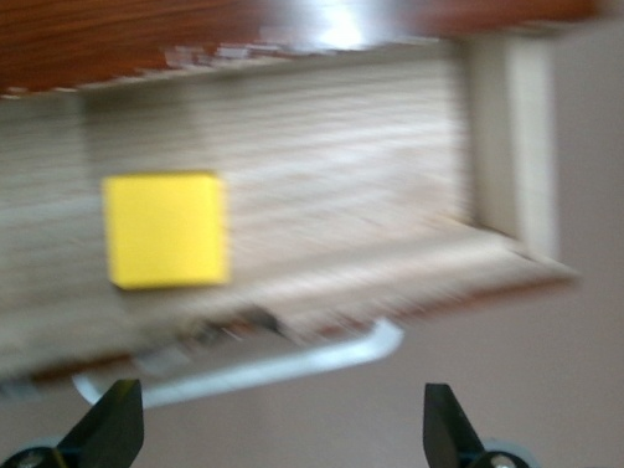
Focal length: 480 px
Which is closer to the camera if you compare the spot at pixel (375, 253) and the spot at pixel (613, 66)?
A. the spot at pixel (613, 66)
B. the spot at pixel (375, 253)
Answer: B. the spot at pixel (375, 253)
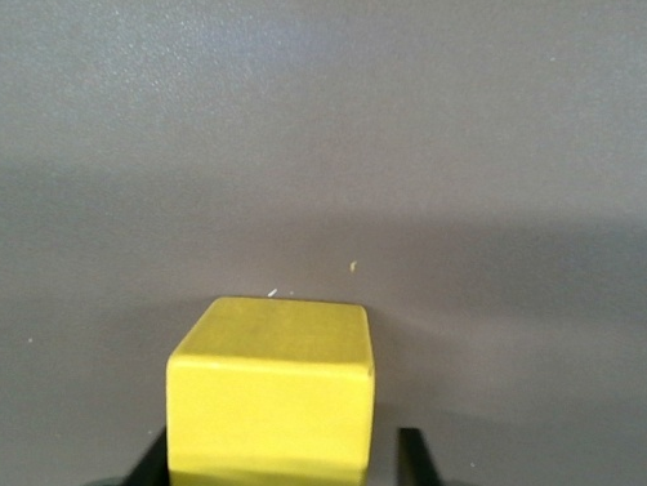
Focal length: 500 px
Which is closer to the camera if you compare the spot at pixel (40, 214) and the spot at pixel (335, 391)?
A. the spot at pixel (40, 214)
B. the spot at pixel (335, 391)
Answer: B. the spot at pixel (335, 391)
